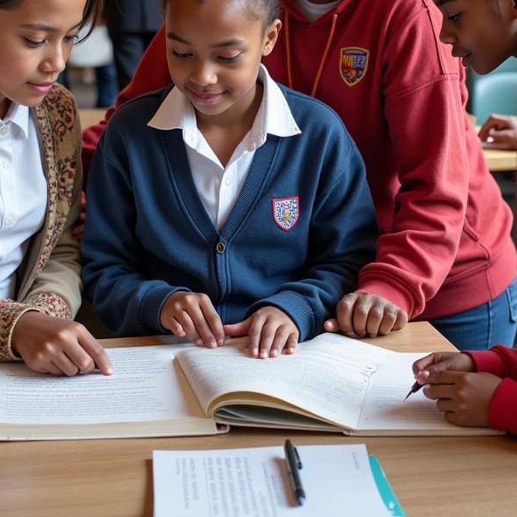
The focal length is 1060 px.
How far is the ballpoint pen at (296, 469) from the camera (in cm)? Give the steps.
Opposite edges: (290, 440), (300, 506)
Real size across the view ≈ 6.3 cm
Size in pixels = √((300 - 290)² + (506 - 440)²) = 67 px
Distance from the camera = focal length · real size / size in pixels = 1060 · 6.3 / 67 = 99.7 cm
